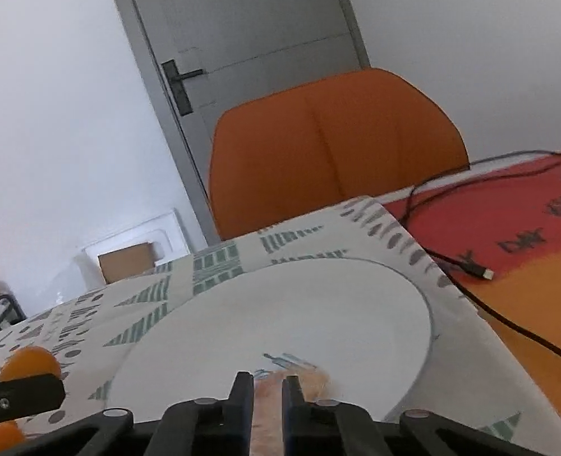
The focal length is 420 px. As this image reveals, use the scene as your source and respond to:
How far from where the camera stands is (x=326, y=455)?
8.4cm

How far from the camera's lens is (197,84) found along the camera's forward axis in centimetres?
157.1

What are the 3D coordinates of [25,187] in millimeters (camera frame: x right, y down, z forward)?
(-1099, -211, 1578)

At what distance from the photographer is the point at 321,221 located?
0.495 m

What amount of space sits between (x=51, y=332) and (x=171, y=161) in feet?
4.195

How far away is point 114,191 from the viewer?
164.8 cm

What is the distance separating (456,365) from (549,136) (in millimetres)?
773

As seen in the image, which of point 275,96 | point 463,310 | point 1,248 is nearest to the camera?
point 463,310

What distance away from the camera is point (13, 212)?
1596 millimetres

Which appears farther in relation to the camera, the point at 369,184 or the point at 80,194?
the point at 80,194

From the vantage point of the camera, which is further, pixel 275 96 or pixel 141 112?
pixel 141 112

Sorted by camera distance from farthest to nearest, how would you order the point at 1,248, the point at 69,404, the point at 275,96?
the point at 1,248 → the point at 275,96 → the point at 69,404

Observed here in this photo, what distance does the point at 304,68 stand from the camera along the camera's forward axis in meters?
1.607

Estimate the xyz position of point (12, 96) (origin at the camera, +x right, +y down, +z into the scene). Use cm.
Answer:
(-112.0, -59.9, 145.8)

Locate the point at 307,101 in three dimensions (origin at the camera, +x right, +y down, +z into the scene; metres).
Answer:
(0.052, -0.246, 0.788)

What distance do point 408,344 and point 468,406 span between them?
0.156 ft

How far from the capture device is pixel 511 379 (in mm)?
183

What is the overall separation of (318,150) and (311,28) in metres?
1.033

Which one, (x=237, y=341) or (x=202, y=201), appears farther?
(x=202, y=201)

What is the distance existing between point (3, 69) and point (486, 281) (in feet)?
6.216

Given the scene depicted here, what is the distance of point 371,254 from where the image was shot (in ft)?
1.218

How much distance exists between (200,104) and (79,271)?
828 millimetres

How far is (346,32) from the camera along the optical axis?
1584mm
